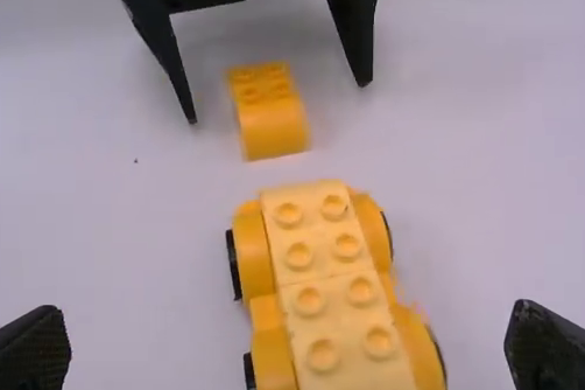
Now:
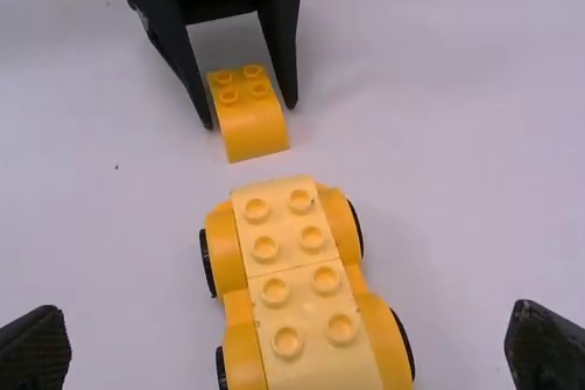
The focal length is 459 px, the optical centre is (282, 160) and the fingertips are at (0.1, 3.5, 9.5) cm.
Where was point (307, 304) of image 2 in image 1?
[342, 315]
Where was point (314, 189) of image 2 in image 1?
[346, 195]
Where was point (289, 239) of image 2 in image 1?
[323, 247]
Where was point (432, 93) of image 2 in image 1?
[456, 99]
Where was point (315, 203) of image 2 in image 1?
[348, 210]
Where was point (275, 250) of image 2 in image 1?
[309, 258]
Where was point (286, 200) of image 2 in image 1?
[318, 205]
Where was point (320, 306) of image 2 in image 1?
[356, 318]
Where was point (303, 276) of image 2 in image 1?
[338, 286]
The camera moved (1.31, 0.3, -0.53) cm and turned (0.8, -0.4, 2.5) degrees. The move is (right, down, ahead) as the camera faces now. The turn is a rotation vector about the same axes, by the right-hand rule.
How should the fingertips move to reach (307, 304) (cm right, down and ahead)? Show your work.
In image 1: (342, 315)
Lens distortion: small
With the camera's turn undone = (342, 315) rotated by (-0.8, 0.4, -2.5) degrees = (352, 319)
Parallax in x = 352 - 307 = 45 px
Pixels from centre = 352 - 282 = 70 px
Depth = (focal length × move right - pixels from centre × move ahead) / parallax = (459 × 1.31 - 70 × (-0.53)) / 45 = (601.29 - (-37.1)) / 45 = 638.39 / 45 = 14.2 cm
Right of the camera = (x - centre x) × depth / focal length = (307 - 282) × 14.2 / 459 = 0.8 cm
Down from the camera = (y - centre y) × depth / focal length = (304 - 160) × 14.2 / 459 = 4.5 cm
From the fingertips = (right, down, depth) - fingertips = (0.8, 4.5, 14.2) - (0.1, 3.5, 9.5) = (0.7, 1.0, 4.7) cm
Between the fingers? no
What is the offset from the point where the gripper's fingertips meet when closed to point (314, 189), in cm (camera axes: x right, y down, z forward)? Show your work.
In image 1: (346, 195)
Lens distortion: small
With the camera's turn undone = (346, 195) rotated by (-0.8, 0.4, -2.5) degrees = (351, 199)
Parallax in x = 351 - 314 = 37 px
Pixels from centre = 351 - 282 = 69 px
Depth = (focal length × move right - pixels from centre × move ahead) / parallax = (459 × 1.31 - 69 × (-0.53)) / 37 = (601.29 - (-36.57)) / 37 = 637.86 / 37 = 17.2 cm
Right of the camera = (x - centre x) × depth / focal length = (314 - 282) × 17.2 / 459 = 1.2 cm
Down from the camera = (y - centre y) × depth / focal length = (189 - 160) × 17.2 / 459 = 1.1 cm
From the fingertips = (right, down, depth) - fingertips = (1.2, 1.1, 17.2) - (0.1, 3.5, 9.5) = (1.1, -2.4, 7.7) cm
Between the fingers? no
